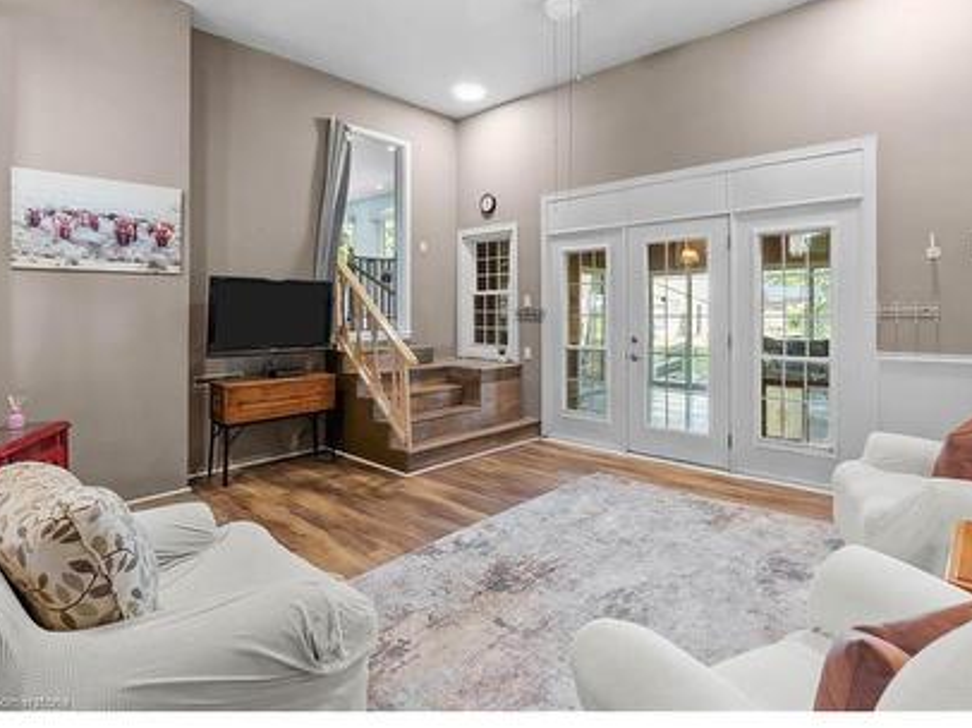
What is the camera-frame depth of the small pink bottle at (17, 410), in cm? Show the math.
Edges: (14, 395), (14, 430)
Physical span across the view ≈ 18.3 cm
Apparent span = 430 - 395 = 35 px
Focal length ≈ 540 px
Distance from the camera = focal length · physical span / apparent span = 540 · 18.3 / 35 = 282.3 cm
